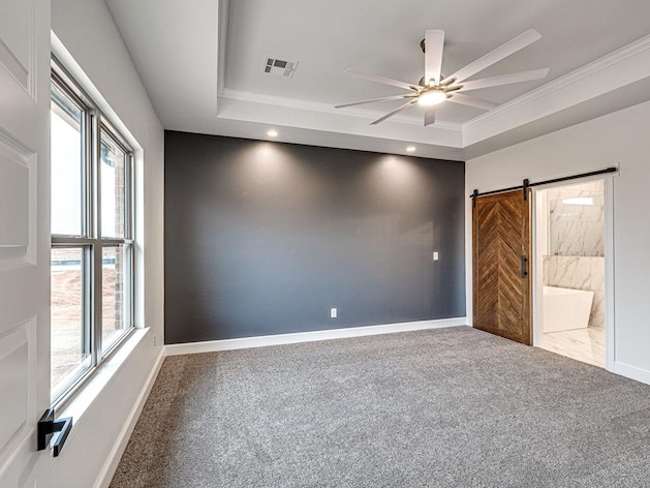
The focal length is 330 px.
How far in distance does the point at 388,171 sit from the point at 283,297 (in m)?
2.33

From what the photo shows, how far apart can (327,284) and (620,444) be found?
3.06 m

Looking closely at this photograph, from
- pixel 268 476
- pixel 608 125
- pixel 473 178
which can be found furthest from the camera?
pixel 473 178

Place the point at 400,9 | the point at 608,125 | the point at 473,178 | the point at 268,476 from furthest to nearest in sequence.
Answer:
1. the point at 473,178
2. the point at 608,125
3. the point at 400,9
4. the point at 268,476

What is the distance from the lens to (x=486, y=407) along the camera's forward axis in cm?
254

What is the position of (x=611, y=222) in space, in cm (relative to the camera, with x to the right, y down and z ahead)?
(290, -21, 333)

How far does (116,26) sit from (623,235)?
4580mm

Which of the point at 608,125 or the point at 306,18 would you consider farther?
the point at 608,125

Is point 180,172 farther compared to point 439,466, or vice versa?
point 180,172

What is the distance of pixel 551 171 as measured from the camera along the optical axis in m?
3.91

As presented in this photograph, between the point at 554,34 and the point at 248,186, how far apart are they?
3264 millimetres

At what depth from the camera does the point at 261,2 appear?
2224 millimetres

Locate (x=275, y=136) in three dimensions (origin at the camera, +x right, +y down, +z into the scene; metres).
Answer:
(-0.61, -1.32, 4.04)

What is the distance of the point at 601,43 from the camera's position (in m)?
2.68

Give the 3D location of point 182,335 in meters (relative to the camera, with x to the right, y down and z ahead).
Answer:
(-1.68, 1.07, 3.83)

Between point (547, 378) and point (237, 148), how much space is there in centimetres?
413

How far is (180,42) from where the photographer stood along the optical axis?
219 cm

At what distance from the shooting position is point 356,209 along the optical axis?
15.0 feet

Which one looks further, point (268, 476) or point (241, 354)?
point (241, 354)

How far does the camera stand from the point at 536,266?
4.13 m

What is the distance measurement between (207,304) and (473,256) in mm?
3911

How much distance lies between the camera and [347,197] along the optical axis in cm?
452

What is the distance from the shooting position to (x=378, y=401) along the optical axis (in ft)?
8.73
